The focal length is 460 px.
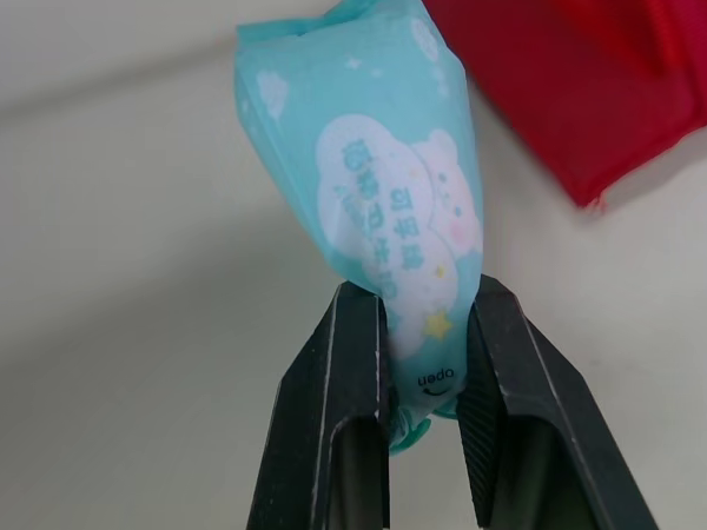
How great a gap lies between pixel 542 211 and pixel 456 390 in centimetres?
6.8

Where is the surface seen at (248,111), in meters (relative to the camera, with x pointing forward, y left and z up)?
(0.073, 0.017, 0.025)

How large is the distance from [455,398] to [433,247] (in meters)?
0.025

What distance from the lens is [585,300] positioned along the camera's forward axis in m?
0.111

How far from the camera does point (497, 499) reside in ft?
0.209

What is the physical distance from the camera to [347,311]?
0.068 metres

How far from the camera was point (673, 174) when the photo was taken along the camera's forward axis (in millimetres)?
122

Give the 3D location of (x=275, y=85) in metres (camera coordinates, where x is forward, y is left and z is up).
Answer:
(0.072, 0.012, 0.028)

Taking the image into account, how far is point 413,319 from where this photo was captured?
0.068 m

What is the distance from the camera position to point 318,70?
72 millimetres

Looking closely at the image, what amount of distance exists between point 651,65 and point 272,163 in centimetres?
11.5

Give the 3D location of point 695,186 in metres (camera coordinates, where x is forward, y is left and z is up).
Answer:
(0.121, -0.095, 0.022)

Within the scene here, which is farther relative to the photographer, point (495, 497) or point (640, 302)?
point (640, 302)

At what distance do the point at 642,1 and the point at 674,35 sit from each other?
13 millimetres

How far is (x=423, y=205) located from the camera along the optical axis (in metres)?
0.066

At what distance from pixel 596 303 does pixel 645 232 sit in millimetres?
26

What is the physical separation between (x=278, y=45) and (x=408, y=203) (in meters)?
0.035

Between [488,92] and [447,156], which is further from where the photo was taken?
[488,92]

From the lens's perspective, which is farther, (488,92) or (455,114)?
(488,92)

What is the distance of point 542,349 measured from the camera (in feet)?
0.205

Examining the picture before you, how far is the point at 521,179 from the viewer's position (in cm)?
12.1
